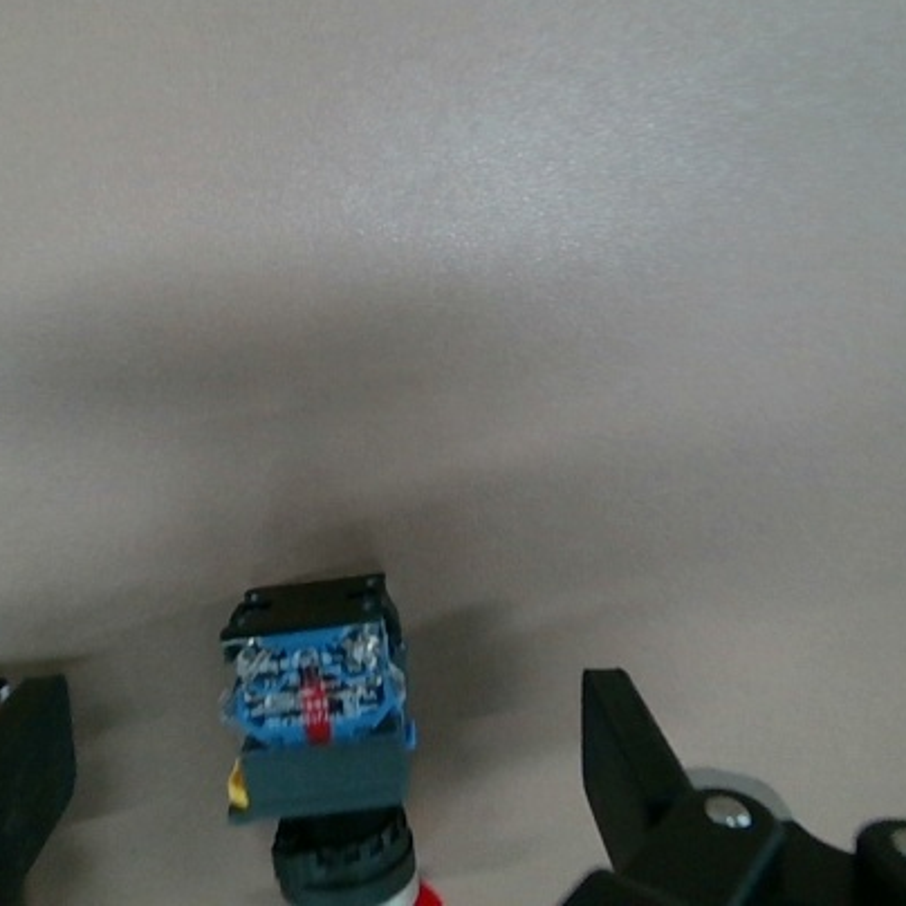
How much up-down offset separates the red button located at (317, 729) from the TCP's approach line in the tool frame in inches?
=> You need 0.6 in down.
How far in front of the tool tip does the red button located at (317, 729) sit along the tool axis, ignoring sideways offset in inches?
=> Close to 0.4 in.
